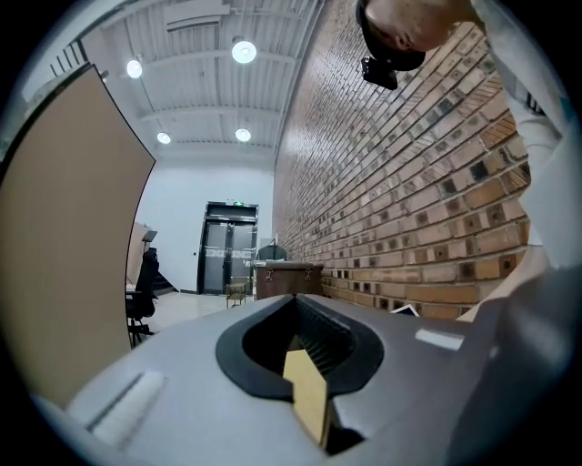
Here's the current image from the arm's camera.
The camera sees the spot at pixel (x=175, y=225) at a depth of 391 cm.
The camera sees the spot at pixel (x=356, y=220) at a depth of 70 cm.
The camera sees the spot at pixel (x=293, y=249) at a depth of 190 cm.
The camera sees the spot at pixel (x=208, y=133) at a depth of 419 cm.
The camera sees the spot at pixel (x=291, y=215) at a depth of 214 cm.
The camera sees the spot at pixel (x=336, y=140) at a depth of 90 cm.
